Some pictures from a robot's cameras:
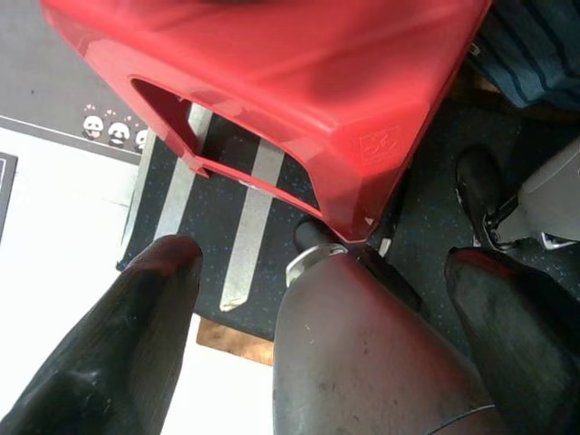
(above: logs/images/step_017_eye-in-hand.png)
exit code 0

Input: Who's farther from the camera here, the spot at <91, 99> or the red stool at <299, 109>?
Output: The spot at <91, 99>.
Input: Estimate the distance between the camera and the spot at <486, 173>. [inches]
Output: Approximately 22.5 inches.
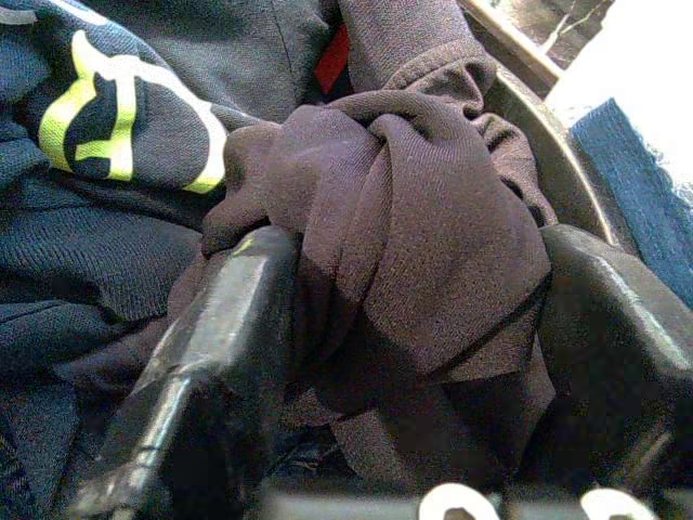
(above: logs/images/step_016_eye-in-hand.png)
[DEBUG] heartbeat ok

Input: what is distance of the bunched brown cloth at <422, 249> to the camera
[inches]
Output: Approximately 3.2 inches.
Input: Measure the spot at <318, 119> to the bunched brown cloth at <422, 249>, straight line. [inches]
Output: Approximately 1.8 inches.
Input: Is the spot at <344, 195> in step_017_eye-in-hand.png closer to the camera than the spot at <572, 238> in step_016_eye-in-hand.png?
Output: Nope.
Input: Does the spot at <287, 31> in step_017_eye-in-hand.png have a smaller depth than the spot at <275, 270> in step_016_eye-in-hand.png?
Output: Nope.
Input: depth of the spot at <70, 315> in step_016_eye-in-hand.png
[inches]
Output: Approximately 5.2 inches.
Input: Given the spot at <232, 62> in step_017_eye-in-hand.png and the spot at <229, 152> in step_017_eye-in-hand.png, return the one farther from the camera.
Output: The spot at <229, 152> in step_017_eye-in-hand.png.
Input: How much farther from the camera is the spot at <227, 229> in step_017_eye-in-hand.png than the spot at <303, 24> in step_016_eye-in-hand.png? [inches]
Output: 17.4 inches.
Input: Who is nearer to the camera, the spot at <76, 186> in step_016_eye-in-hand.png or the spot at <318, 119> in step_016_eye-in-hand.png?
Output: The spot at <318, 119> in step_016_eye-in-hand.png.
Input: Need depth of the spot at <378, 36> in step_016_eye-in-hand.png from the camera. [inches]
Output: Approximately 7.1 inches.
